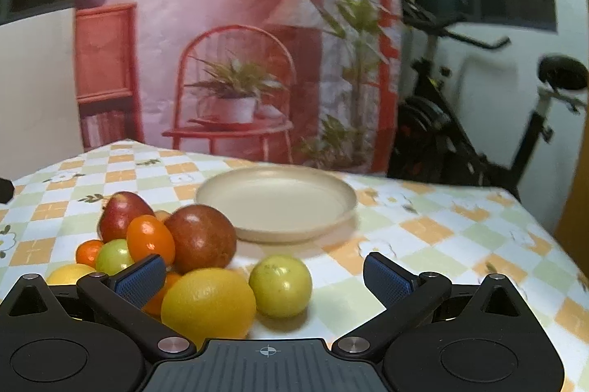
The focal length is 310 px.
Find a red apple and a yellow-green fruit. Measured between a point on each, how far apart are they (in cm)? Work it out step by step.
Red apple: at (123, 215), depth ≈ 25.4 cm
Yellow-green fruit: at (281, 284), depth ≈ 20.1 cm
Difference across the image ≈ 14.4 cm
Depth difference = 25.4 − 20.1 = 5.3 cm
Total distance = √(difference across the image² + depth difference²) = √(14.4² + 5.3²) = 15.3 cm
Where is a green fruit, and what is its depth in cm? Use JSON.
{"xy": [113, 258], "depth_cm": 21.0}
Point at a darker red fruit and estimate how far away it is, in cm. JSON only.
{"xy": [201, 239], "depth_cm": 23.2}
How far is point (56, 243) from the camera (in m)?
0.288
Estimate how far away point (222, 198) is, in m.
0.400
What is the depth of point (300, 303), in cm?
20.2
